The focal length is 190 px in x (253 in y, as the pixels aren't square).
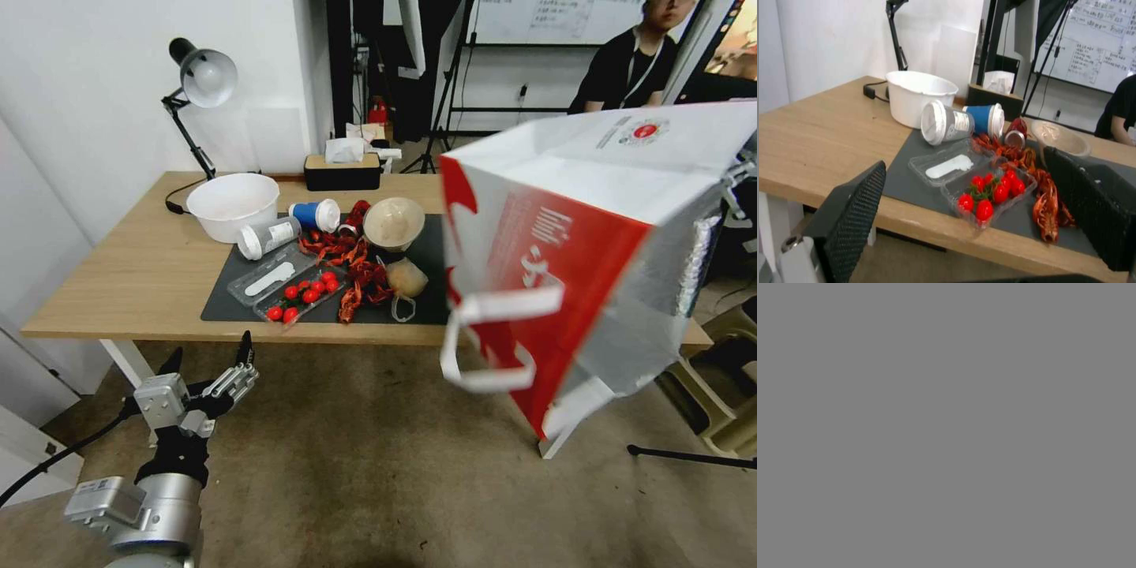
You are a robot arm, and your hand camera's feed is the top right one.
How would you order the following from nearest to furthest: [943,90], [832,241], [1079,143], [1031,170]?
[832,241]
[1031,170]
[1079,143]
[943,90]

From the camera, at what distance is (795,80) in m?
0.932

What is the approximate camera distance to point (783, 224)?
18.53 inches

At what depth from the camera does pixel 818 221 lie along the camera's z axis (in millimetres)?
77

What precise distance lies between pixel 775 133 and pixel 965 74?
2.077 feet

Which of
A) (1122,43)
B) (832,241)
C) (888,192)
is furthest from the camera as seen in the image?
(1122,43)

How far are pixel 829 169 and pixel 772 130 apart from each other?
179 millimetres

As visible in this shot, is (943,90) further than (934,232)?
Yes

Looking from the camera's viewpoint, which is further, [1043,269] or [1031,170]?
[1031,170]

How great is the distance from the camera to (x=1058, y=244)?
12.17 inches

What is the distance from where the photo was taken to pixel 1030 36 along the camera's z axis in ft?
4.059

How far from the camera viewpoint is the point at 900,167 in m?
0.389

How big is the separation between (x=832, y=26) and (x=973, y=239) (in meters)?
0.937

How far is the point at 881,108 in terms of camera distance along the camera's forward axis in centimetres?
62.0

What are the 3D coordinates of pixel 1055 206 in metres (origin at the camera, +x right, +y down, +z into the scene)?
(0.190, 0.081, 0.343)

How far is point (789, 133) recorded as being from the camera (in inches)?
15.82

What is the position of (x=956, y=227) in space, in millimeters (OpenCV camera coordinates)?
(11, 95, 299)

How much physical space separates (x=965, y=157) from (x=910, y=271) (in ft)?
2.626

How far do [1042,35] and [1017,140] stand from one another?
1.022m

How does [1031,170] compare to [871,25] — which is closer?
[1031,170]

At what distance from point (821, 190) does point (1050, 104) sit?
3.153 metres

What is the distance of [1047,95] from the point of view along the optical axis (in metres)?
2.852

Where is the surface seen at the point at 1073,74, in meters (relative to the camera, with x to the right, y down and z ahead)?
(1.621, -0.708, 2.493)
